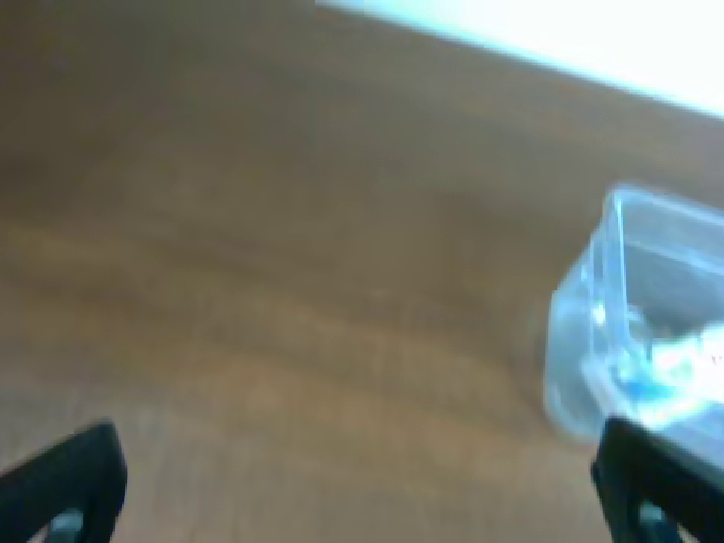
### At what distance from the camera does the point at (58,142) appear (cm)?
36.9

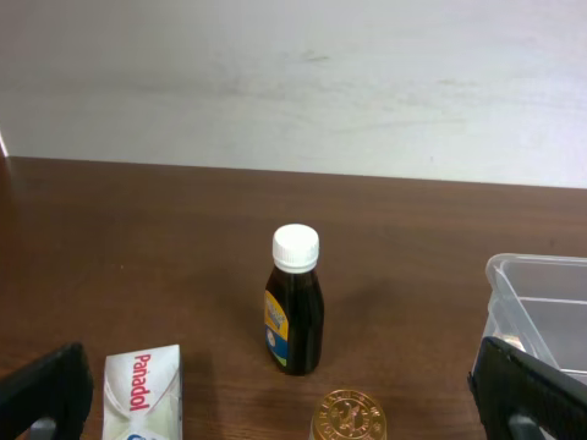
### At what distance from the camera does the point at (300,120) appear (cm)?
59.8

